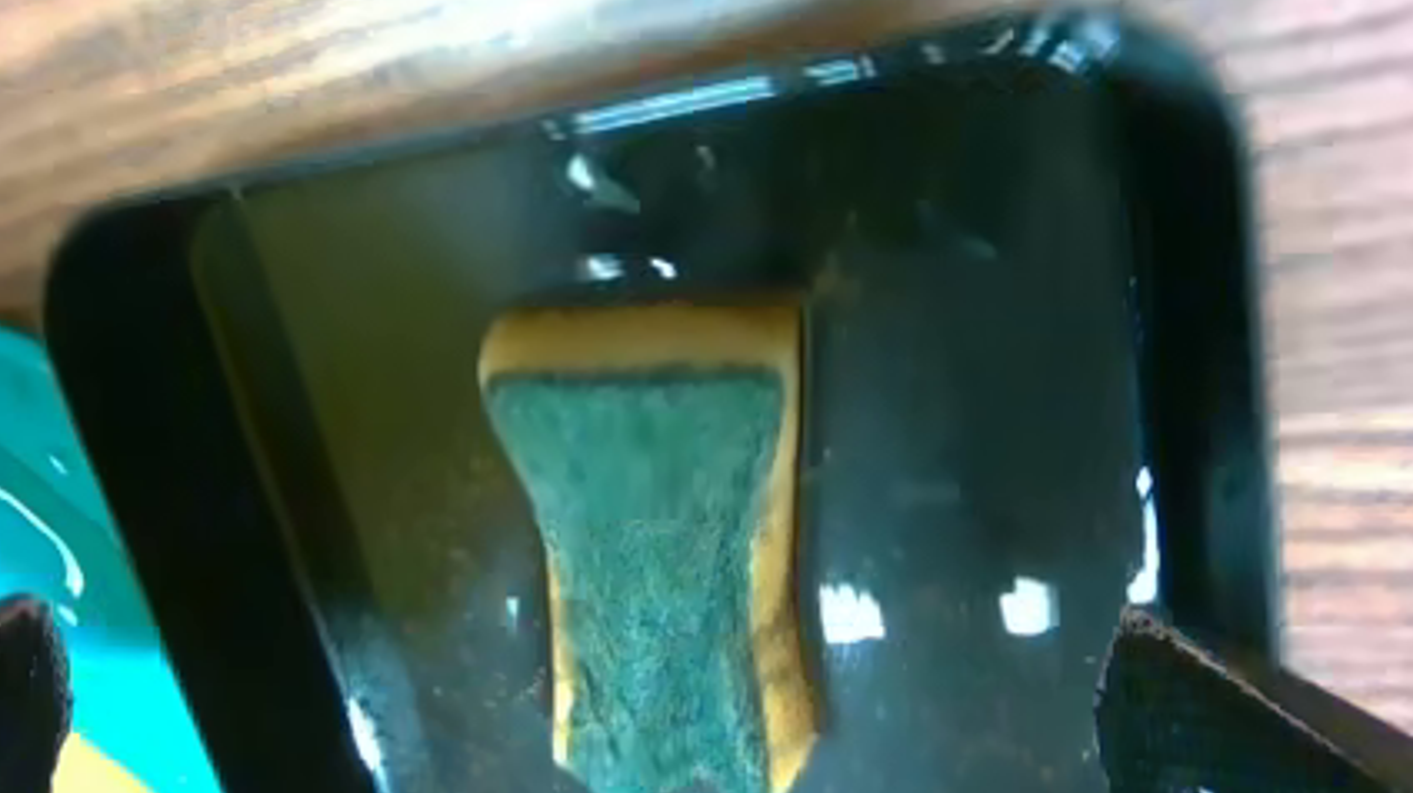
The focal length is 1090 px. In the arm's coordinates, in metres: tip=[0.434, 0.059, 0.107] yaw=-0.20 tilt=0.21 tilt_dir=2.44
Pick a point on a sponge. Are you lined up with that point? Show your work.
Sponge: pixel (654, 551)
Spot straight below the gripper: (689, 265)
Error right in the picture ≈ -0.001 m
Error up in the picture ≈ -0.043 m
Picture right, in the arm's axes = (cos(yaw), sin(yaw)) = (cos(-0.20), sin(-0.20)) = (0.980, -0.199)
Picture up, in the arm's axes = (-sin(yaw), cos(yaw)) = (0.199, 0.980)
Move = error right × picture right + error up × picture up = -0.001 × (0.980, -0.199) + (-0.043) × (0.199, 0.980) = (-0.010, -0.042) m
Target = tip + move = (0.434, 0.059) + (-0.010, -0.042) = (0.424, 0.017) m
Length of the move = √((-0.010)² + (-0.042)²) = 0.043 m
Lined up (within 0.02 m)? 0.043 ≥ 0.02, so no
